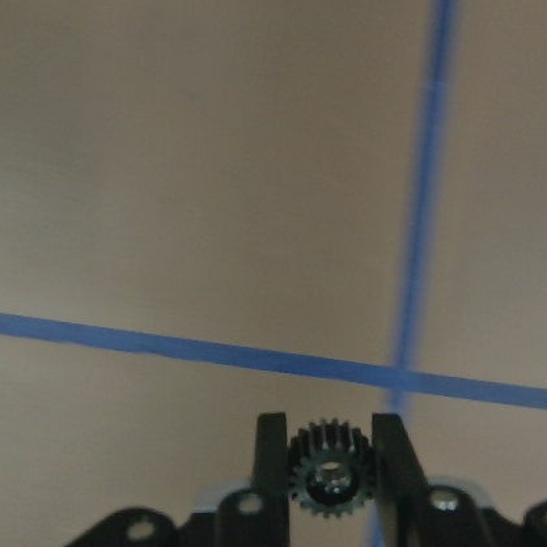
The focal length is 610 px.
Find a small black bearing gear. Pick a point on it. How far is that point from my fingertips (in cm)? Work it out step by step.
Where the fingertips would meet: at (328, 452), depth ≈ 16.0 cm
Small black bearing gear: at (331, 467), depth ≈ 13.4 cm
Forward = object depth − fingertip depth = 13.4 − 16.0 = -2.6 cm
Right of the fingertips ≈ -0.1 cm
Down from the fingertips ≈ -0.6 cm
Distance = √(forward² + right² + down²) = √((-2.6)² + (-0.1)² + (-0.6)²) = 2.7 cm
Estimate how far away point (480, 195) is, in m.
0.281
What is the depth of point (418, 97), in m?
0.274
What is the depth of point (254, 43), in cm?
26.9
